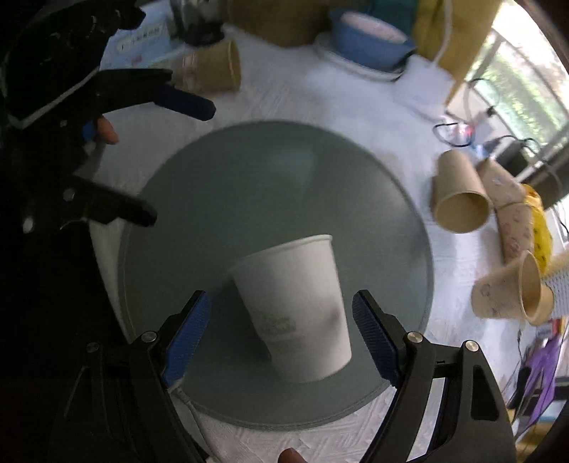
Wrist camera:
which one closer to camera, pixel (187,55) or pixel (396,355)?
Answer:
Pixel (396,355).
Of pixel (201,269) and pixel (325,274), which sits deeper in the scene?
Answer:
Pixel (201,269).
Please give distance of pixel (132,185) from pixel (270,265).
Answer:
0.197 m.
